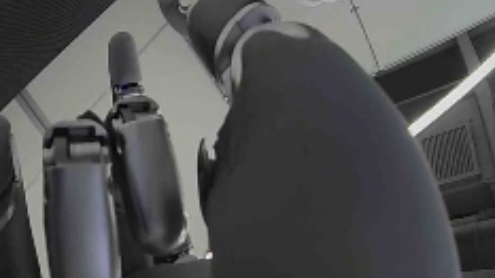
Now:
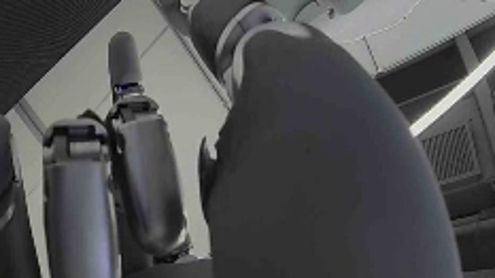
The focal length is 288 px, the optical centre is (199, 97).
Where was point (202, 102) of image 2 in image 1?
[207, 94]
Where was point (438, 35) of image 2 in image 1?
[439, 34]
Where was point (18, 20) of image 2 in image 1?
[23, 9]
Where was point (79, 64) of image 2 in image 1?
[85, 52]
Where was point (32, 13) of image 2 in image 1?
[37, 3]
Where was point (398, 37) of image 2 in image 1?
[399, 35]
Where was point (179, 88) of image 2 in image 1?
[181, 81]
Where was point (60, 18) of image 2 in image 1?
[64, 8]
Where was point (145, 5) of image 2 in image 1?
out of view
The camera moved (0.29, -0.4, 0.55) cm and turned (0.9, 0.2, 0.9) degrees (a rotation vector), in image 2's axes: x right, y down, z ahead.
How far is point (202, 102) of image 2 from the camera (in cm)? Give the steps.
In image 1: (207, 94)
Lens distortion: small
Corrected for the turn = (207, 94) rotated by (-0.9, -0.2, -0.9) degrees = (206, 98)
Disparity in x = 206 - 202 = 4 px, too small to triangulate
Depth by eye ≈ 148.1 cm
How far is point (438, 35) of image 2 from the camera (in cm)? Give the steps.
In image 1: (439, 34)
Lens distortion: too large to triangulate
Depth by eye ≈ 128.0 cm
